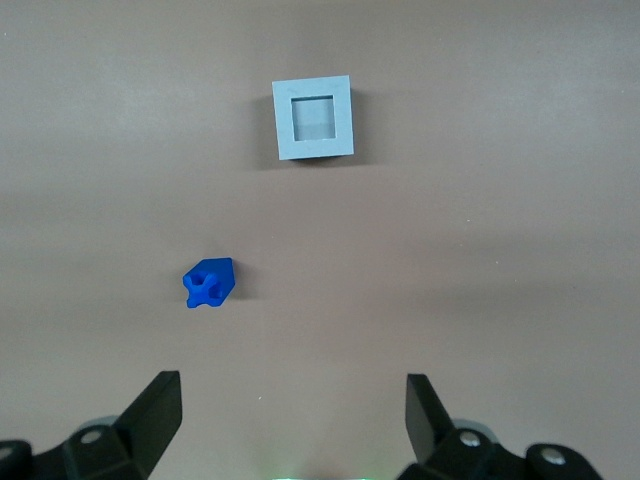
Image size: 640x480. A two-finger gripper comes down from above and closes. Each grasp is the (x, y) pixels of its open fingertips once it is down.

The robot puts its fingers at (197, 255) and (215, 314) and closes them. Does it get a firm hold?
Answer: Yes

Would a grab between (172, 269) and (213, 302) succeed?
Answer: No

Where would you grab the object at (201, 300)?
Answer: [[205, 254], [207, 315]]

